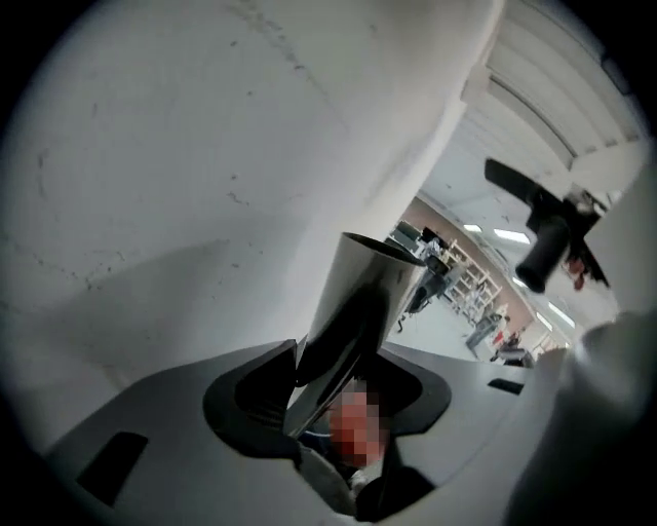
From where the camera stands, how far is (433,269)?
174.2 centimetres

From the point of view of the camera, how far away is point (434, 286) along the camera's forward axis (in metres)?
1.782

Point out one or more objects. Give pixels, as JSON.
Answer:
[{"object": "shiny metal wand", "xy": [359, 307]}]

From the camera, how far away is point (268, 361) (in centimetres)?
7.1
